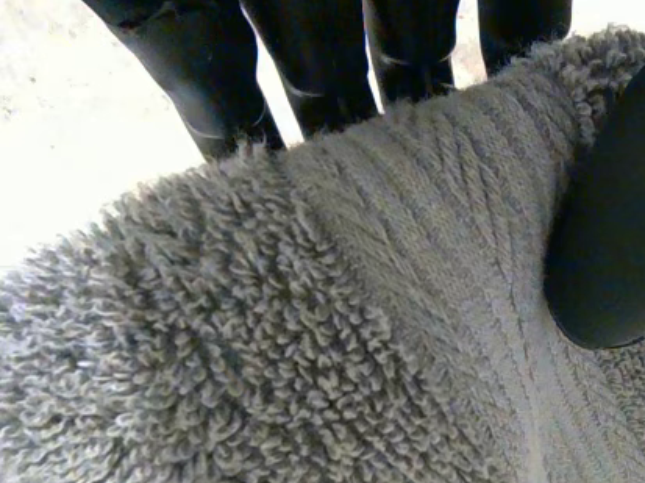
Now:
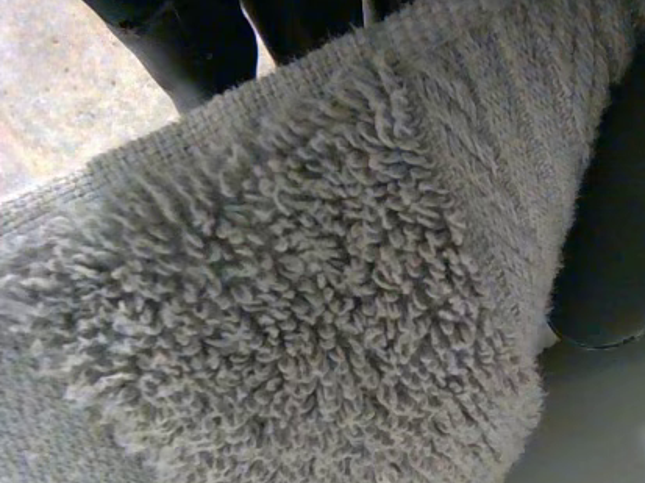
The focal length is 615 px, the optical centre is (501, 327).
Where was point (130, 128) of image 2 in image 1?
[50, 128]
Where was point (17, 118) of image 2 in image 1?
out of view
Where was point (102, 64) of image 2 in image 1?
[21, 62]
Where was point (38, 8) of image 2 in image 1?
out of view
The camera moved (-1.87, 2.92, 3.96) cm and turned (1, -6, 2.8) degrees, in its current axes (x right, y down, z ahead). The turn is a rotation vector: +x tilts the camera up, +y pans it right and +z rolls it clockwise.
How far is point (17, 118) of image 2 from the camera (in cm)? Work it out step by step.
Same point in image 1: out of view, so can't triangulate
Depth: about 53.3 cm
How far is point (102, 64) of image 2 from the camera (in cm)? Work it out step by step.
Same point in image 1: (21, 62)
Lens distortion: small
Without the rotation = (21, 62) rotated by (-1, 6, -2.8) degrees = (109, 113)
Parallax in y = 113 - 64 = 49 px
Pixels from centre = 113 - 327 = -214 px
Depth = (focal length * move down - pixels from centre * move ahead) / parallax = (615 * 2.92 - (-214) * 3.96) / 49 = (1795.8 - (-847.44)) / 49 = 2643.24 / 49 = 53.9 cm
